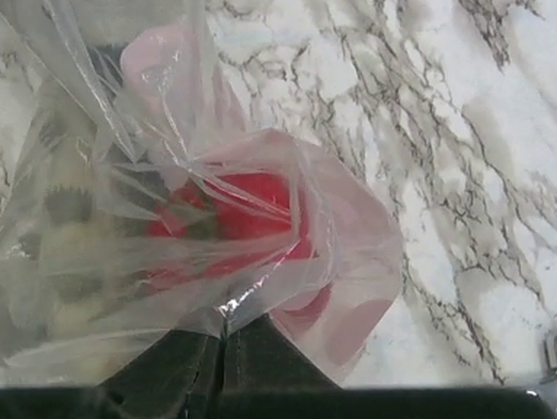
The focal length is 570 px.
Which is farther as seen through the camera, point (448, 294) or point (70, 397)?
point (448, 294)

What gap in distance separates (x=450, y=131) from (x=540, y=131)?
6.4 centimetres

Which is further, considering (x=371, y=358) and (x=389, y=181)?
(x=389, y=181)

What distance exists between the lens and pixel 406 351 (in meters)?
0.32

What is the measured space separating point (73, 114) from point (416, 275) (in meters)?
0.21

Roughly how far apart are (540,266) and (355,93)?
0.504ft

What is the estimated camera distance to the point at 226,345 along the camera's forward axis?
0.10 m

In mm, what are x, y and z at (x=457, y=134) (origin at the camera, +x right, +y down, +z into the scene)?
(112, -47, 364)

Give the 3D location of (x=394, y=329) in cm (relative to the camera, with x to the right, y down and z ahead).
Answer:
(6.5, 6.7, 32.0)

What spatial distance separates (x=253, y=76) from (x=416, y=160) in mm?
112

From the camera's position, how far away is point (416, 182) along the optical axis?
1.145ft

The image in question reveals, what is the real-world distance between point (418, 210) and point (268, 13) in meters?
0.15

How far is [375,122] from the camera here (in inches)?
13.97

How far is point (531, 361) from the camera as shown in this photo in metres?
0.33

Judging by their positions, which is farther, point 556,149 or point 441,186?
point 556,149

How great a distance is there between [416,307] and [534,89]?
174mm

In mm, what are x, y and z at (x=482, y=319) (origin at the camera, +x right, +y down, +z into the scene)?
(117, 63, 332)

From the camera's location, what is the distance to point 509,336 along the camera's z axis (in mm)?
333

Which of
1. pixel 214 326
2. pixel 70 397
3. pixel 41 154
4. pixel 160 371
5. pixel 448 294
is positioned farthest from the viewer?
pixel 448 294

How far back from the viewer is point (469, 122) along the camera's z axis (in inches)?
14.49

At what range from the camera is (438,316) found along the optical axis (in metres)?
0.33

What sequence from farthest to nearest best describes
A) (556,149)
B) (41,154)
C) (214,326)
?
(556,149), (41,154), (214,326)

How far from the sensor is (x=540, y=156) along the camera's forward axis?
371mm
